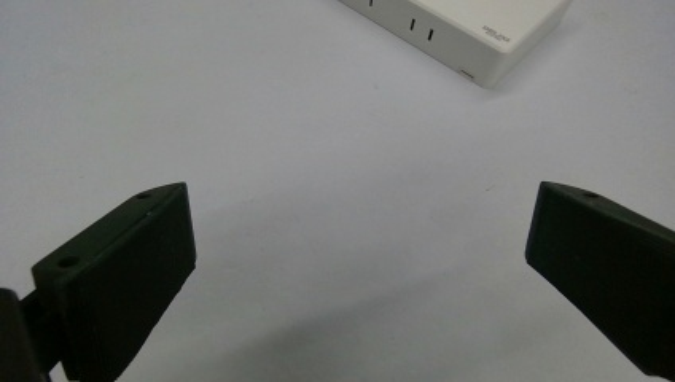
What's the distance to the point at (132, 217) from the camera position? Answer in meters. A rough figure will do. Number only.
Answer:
0.07
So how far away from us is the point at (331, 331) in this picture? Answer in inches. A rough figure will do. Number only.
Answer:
5
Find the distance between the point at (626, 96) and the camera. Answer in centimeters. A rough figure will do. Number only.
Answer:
19
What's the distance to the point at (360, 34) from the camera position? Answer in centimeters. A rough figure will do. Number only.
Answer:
21
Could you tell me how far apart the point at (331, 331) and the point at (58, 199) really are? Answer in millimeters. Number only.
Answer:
134
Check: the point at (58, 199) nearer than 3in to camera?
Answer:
no
